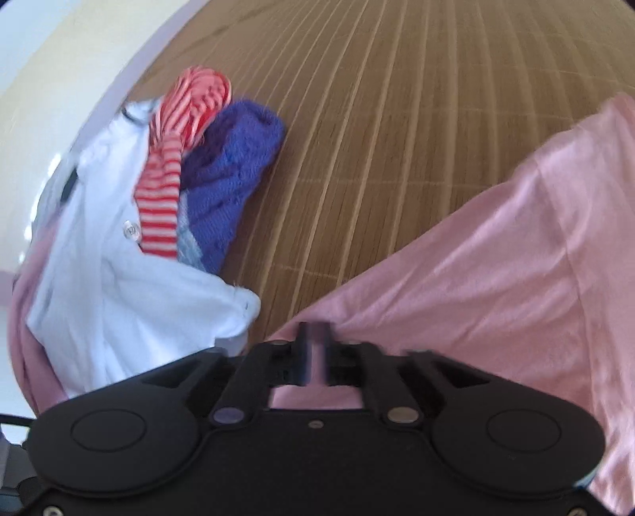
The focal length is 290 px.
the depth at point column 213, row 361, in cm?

It's 8.2 cm away.

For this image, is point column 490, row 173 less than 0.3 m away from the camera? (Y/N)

Y

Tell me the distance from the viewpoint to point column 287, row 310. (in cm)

19.4 cm.

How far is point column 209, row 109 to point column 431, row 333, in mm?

Somewhere around 293 mm.

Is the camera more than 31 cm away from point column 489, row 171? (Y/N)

N

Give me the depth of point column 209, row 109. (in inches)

Point column 209, row 109 sits about 10.6 in away.

